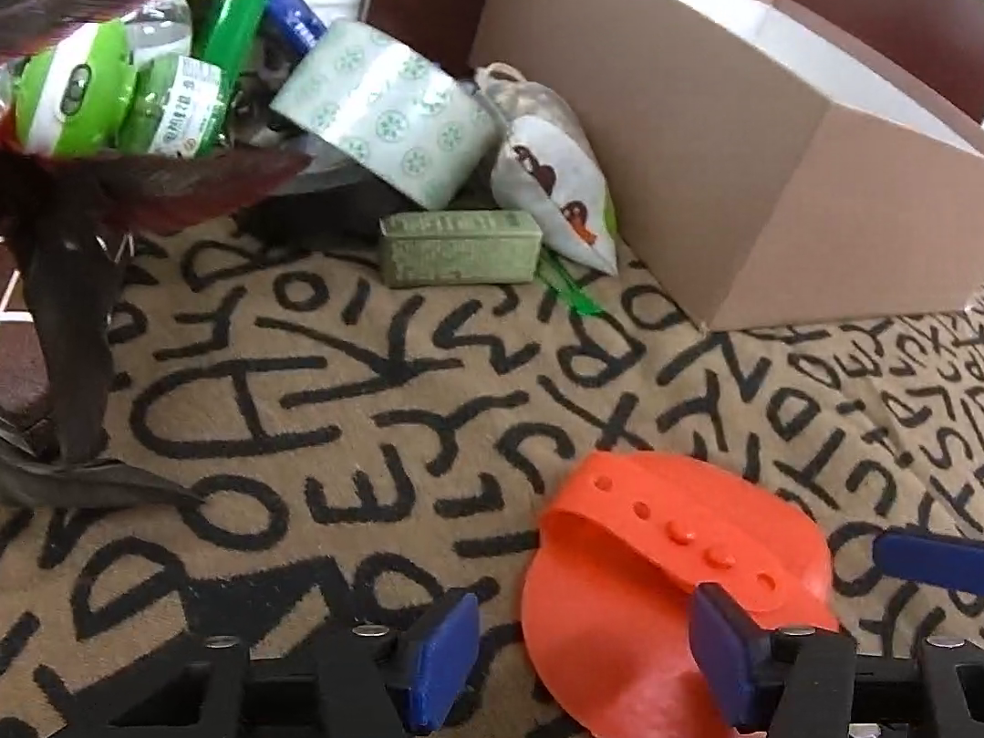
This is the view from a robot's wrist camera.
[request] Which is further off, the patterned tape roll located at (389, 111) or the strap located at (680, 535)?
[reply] the patterned tape roll
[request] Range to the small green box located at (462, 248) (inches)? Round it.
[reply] approx. 10 inches
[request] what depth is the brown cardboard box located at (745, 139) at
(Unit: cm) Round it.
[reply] approx. 25 centimetres
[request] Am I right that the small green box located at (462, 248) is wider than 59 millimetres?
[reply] no
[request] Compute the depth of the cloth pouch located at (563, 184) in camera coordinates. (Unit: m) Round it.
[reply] approx. 0.27 metres
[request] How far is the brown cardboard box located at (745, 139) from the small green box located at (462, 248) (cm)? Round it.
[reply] approx. 12 centimetres
